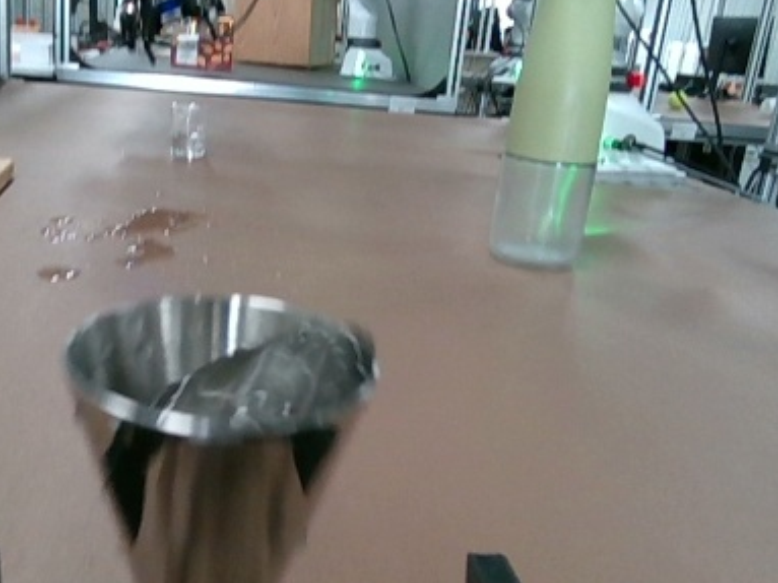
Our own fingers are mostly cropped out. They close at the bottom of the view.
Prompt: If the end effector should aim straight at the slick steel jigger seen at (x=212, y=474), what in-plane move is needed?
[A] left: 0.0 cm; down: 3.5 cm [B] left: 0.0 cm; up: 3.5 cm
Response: B

